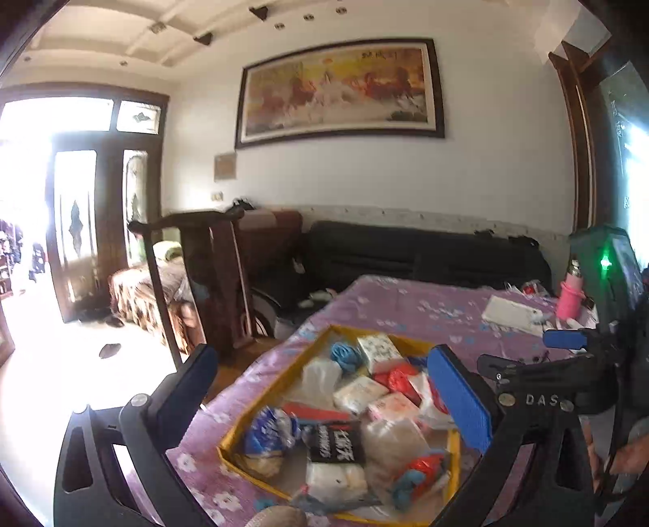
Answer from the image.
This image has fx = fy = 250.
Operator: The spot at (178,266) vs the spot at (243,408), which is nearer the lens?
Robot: the spot at (243,408)
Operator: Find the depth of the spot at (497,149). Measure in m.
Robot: 1.37 metres
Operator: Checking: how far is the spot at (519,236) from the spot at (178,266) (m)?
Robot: 2.57 metres
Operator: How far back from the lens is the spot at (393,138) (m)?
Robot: 1.66 metres
